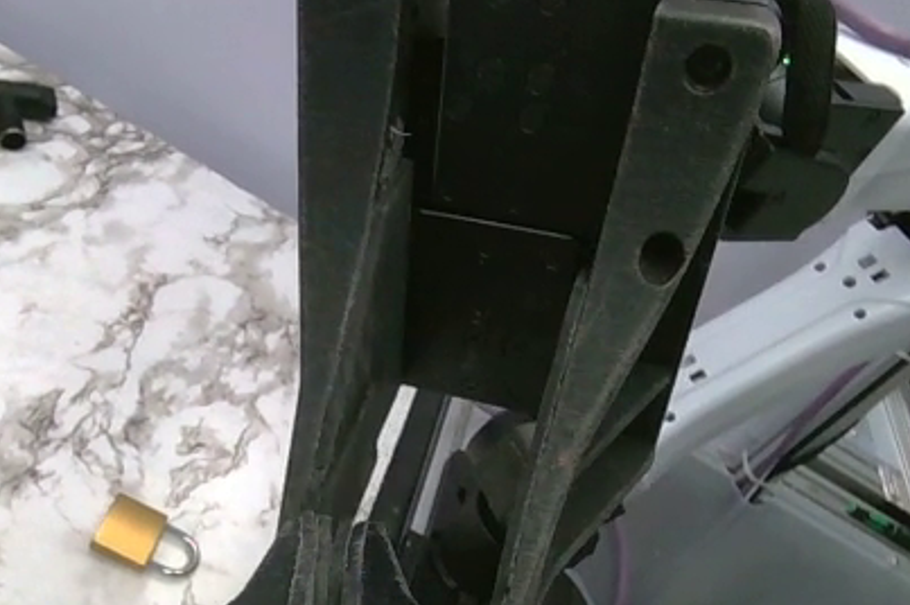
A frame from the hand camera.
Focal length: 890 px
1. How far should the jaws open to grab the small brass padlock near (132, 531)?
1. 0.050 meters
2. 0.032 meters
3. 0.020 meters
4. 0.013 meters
2. 0.032 meters
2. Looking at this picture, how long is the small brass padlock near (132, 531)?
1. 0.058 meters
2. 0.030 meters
1. 0.058 meters
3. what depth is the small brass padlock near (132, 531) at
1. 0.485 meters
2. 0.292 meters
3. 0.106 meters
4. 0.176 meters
1. 0.485 meters
